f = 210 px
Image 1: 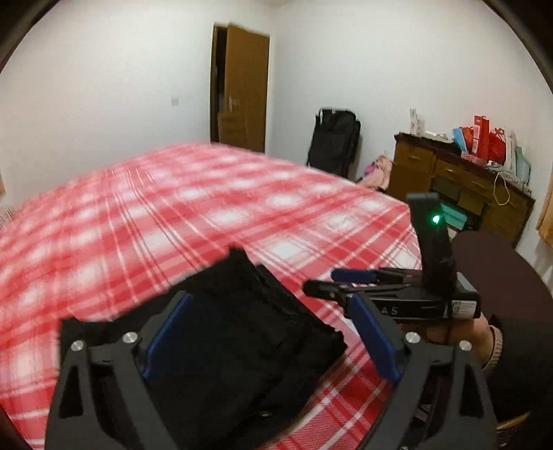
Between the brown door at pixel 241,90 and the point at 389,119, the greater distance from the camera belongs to the brown door at pixel 241,90.
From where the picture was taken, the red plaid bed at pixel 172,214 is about 48 centimeters away.
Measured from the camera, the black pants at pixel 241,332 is 22 centimeters away.
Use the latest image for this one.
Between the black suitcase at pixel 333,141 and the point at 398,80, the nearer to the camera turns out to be the point at 398,80.
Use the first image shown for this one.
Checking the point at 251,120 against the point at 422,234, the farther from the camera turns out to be the point at 251,120.
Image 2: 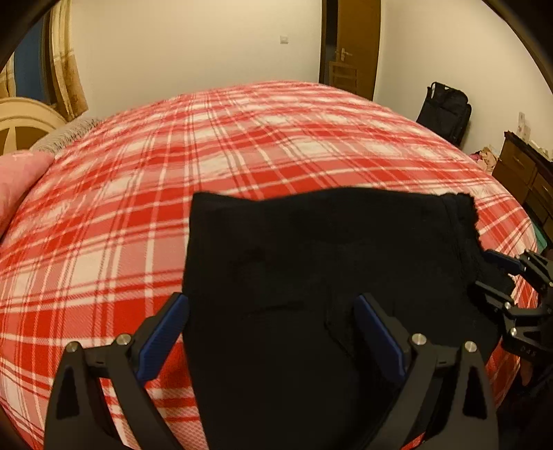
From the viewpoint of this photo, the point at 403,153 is 36 centimeters away.
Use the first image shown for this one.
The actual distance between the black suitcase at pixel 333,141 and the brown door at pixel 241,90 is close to 126 centimeters.
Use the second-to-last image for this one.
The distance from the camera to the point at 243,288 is 28 centimeters.
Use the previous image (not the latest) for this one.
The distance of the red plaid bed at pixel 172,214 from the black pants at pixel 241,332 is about 37 centimeters.
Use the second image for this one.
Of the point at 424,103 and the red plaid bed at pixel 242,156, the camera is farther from the point at 424,103.
